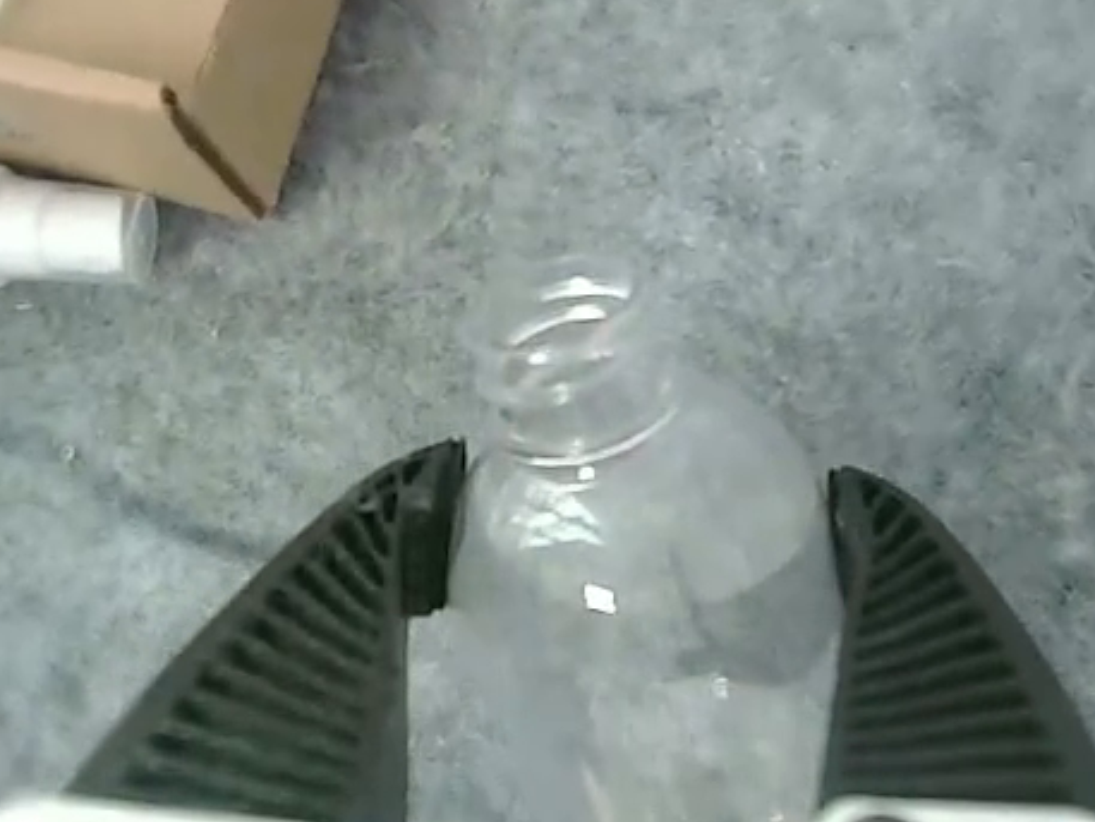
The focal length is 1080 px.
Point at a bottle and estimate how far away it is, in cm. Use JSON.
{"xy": [643, 585], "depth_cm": 12.6}
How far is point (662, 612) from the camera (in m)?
0.126
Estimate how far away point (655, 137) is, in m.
0.211
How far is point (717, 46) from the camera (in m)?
0.215
